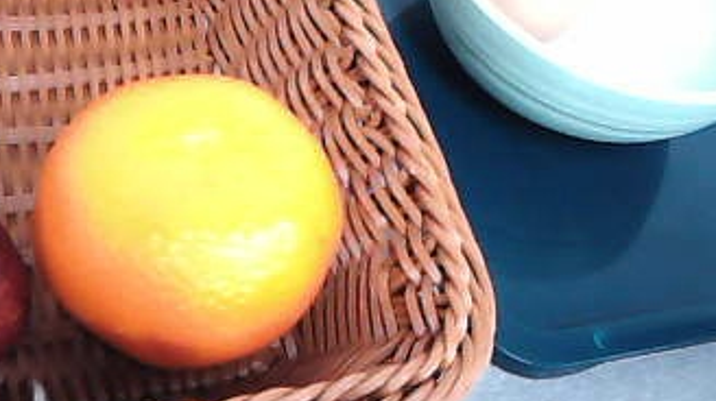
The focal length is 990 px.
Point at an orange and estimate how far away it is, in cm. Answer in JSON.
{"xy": [188, 199], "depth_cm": 22.8}
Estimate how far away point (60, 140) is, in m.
0.246
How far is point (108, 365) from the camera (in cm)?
26.5
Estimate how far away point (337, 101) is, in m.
0.281
